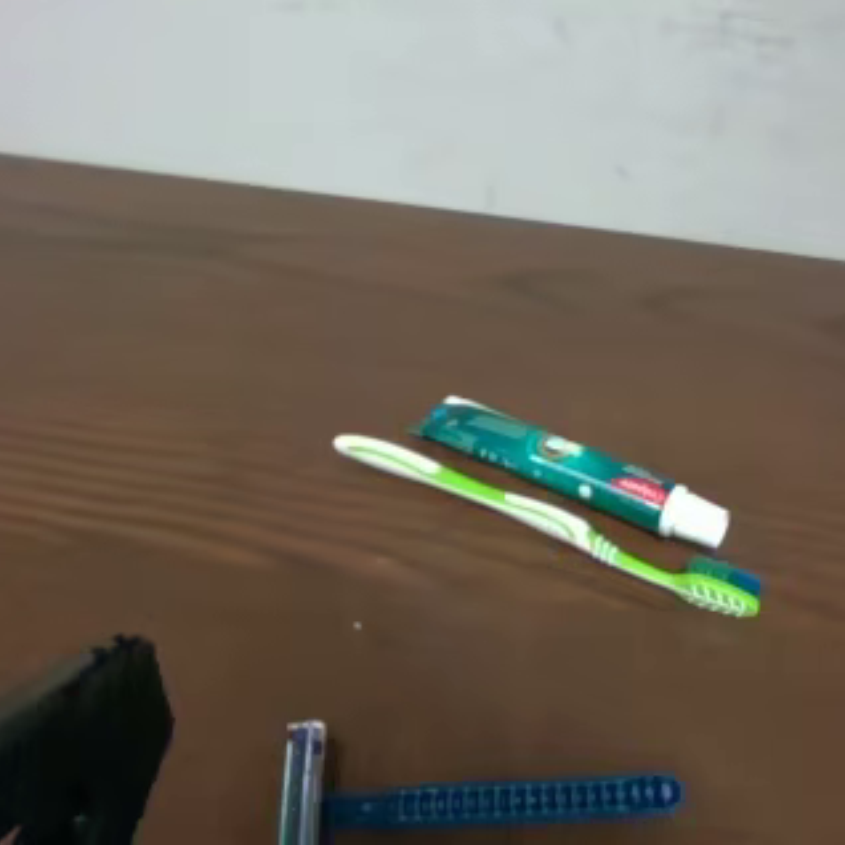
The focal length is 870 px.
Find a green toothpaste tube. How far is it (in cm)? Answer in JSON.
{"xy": [591, 476], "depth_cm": 35.6}
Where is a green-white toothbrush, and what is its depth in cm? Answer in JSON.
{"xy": [716, 588], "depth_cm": 32.3}
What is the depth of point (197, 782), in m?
0.245
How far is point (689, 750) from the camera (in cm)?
27.3
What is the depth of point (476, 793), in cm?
24.8
